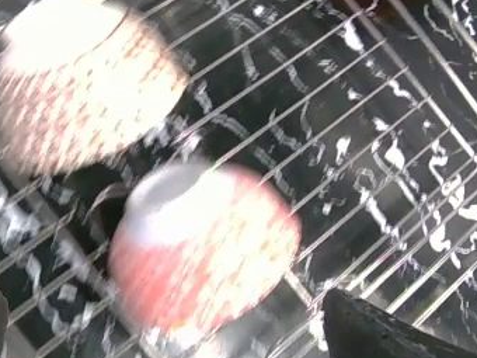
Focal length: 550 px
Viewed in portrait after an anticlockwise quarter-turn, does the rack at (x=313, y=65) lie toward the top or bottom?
top
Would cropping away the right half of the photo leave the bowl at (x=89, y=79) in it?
yes
